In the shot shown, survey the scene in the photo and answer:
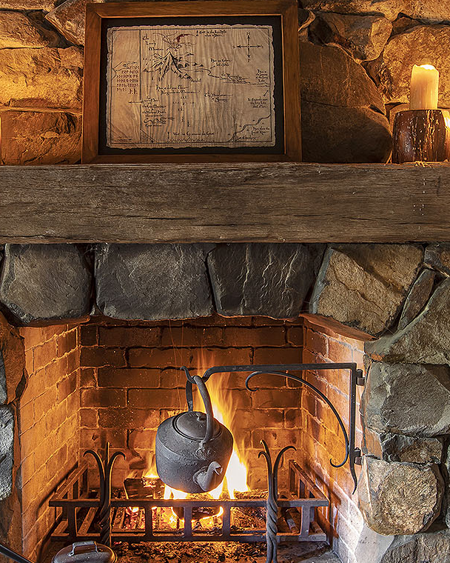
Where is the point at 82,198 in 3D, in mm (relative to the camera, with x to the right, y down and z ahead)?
(-340, -198, 1519)

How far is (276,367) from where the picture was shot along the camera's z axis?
5.99ft

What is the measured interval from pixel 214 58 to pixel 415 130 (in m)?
0.57

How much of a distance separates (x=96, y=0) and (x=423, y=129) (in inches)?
38.8

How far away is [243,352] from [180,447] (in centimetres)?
72

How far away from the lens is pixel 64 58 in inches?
73.1

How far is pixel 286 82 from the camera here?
175 cm

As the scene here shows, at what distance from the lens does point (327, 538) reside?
2.11 metres

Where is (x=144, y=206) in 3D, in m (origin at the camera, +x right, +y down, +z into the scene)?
(-0.19, -0.18, 1.53)

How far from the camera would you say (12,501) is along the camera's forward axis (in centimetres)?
173

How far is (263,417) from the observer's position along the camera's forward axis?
248cm

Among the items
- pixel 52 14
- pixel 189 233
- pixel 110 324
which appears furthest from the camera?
pixel 110 324

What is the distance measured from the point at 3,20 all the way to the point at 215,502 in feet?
5.13

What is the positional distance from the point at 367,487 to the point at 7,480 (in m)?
0.95

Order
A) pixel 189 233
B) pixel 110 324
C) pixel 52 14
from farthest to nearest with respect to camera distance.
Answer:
pixel 110 324, pixel 52 14, pixel 189 233

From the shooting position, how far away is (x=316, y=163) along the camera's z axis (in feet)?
5.35

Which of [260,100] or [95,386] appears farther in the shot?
[95,386]

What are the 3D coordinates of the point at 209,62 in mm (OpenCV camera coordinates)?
(-45, -600, 1773)

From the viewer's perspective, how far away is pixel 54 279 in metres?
1.62

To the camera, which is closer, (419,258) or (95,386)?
(419,258)

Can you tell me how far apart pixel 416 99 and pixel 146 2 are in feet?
2.55

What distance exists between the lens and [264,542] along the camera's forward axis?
208 centimetres

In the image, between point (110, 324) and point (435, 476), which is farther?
point (110, 324)
